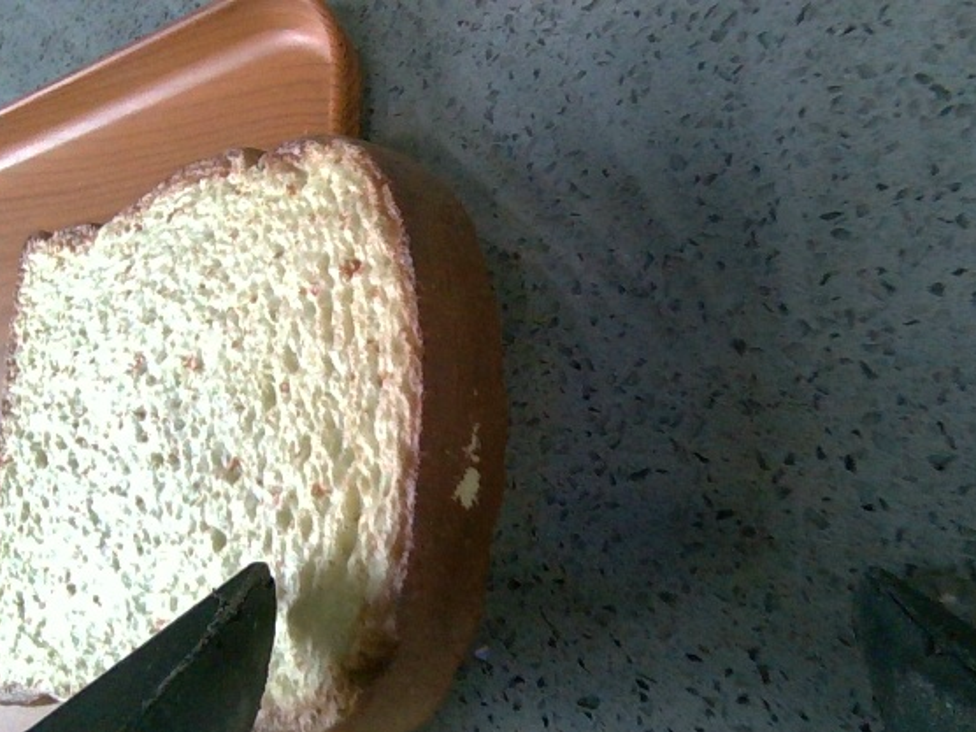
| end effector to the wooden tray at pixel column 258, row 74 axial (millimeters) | 124 |
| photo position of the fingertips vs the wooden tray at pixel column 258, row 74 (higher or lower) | lower |
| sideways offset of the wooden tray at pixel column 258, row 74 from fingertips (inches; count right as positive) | -3 |
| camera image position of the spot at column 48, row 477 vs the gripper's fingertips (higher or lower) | higher |
